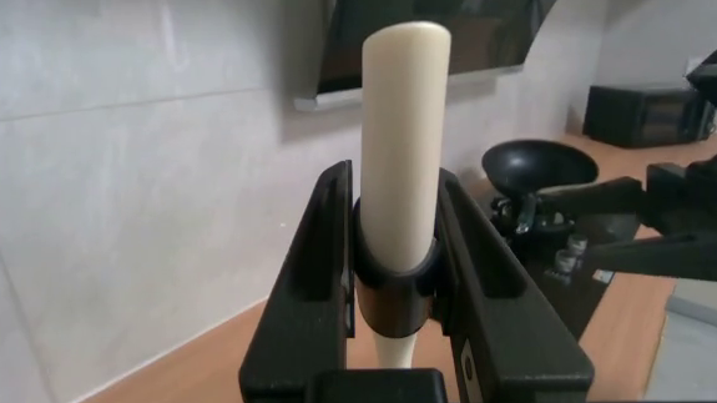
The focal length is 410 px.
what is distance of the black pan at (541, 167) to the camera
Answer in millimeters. 1174 mm
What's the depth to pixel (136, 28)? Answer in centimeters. 54.4 cm
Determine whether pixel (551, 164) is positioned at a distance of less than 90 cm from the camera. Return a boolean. False
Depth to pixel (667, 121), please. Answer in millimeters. 1582 mm
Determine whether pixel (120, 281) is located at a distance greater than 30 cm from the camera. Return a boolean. True
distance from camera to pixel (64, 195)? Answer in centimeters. 53.5 cm
